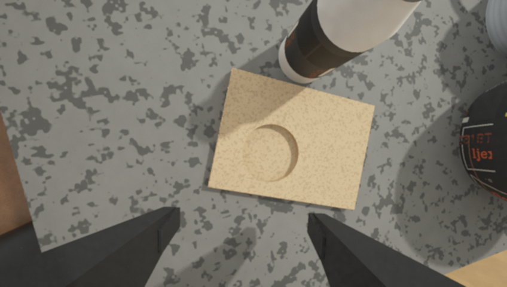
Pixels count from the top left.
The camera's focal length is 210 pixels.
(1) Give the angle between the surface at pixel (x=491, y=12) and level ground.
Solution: 90°
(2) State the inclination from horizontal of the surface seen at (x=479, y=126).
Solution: 73°
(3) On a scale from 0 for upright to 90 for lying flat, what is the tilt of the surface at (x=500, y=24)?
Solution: 0°
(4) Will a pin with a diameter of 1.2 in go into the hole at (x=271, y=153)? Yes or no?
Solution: Yes
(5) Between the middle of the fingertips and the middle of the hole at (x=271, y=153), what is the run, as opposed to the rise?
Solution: 1.8 in
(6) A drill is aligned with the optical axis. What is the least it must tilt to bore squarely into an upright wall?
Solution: 79°
